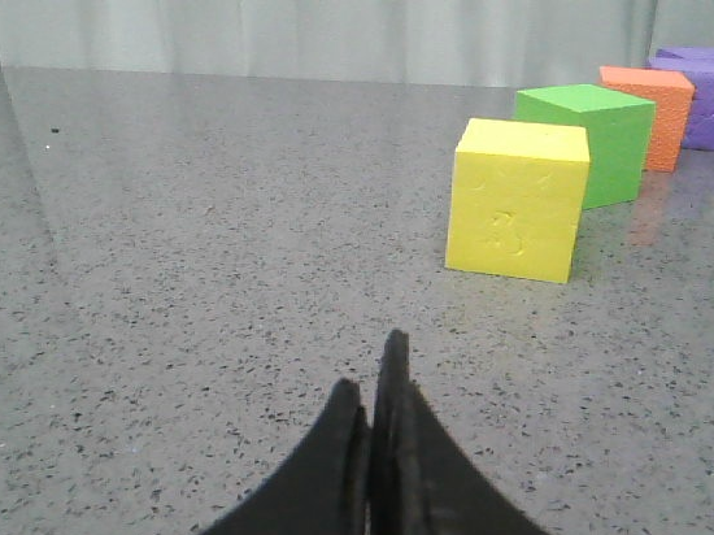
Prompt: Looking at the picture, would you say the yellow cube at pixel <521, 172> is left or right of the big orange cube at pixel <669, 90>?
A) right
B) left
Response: B

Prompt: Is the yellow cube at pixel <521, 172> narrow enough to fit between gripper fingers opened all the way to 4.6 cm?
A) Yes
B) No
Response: B

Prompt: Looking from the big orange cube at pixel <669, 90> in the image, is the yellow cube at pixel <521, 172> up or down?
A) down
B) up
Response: A

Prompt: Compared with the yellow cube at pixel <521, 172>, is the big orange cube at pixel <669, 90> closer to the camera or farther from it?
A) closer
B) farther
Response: B

